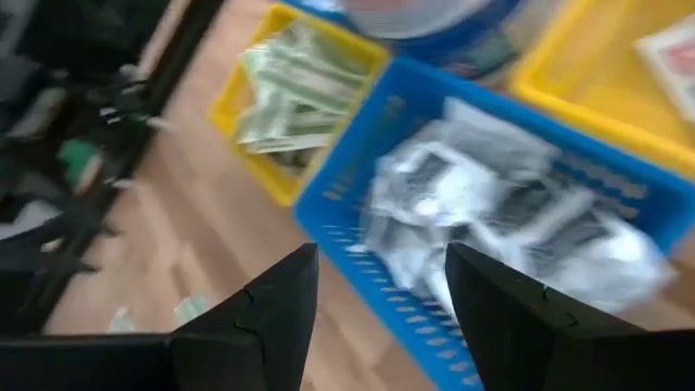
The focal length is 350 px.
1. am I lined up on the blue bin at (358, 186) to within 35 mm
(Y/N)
Y.
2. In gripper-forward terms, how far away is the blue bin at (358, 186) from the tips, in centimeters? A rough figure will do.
Approximately 12 cm.
